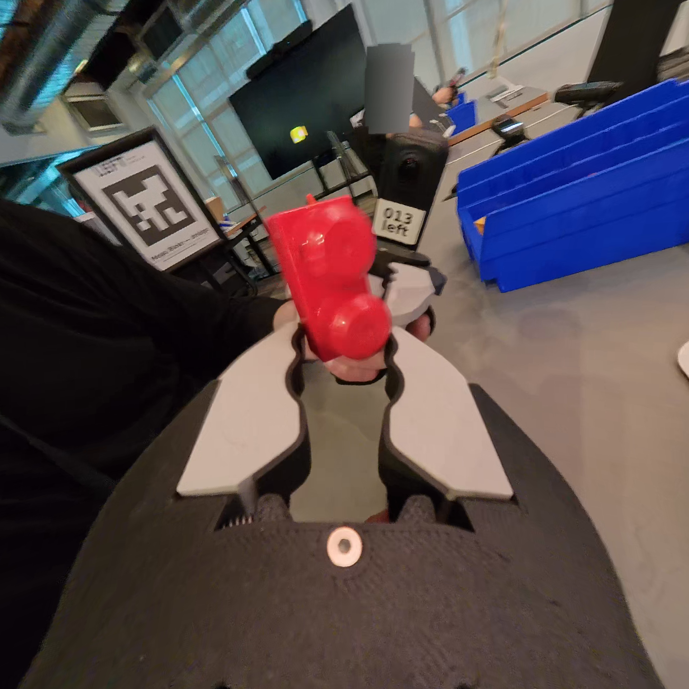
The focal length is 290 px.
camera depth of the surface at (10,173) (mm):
3480
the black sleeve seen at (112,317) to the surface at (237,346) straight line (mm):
149
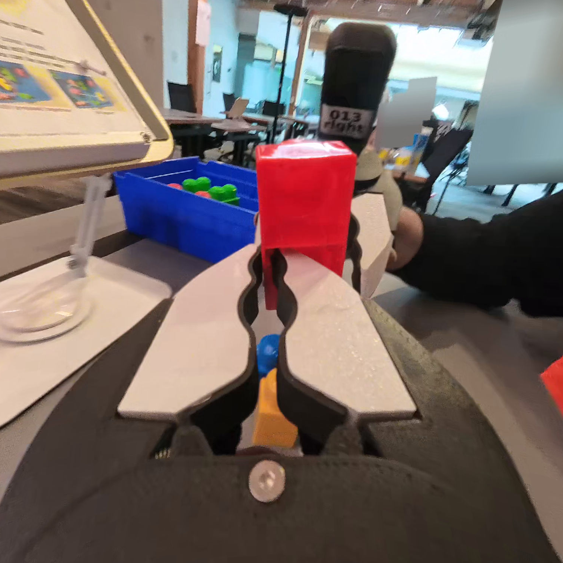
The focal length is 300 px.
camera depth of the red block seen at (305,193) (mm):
97
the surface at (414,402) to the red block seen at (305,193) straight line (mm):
66
